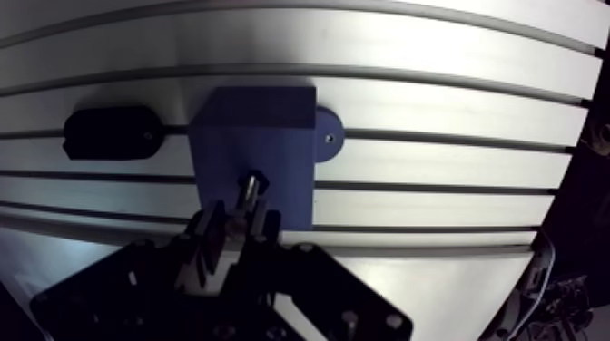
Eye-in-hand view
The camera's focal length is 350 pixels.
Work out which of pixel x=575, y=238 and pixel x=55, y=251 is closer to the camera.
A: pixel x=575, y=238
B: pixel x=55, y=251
B
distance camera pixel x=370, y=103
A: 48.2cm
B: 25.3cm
B
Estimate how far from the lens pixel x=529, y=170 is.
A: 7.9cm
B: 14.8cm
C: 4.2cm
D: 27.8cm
D
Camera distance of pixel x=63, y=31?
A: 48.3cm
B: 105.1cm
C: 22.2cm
C
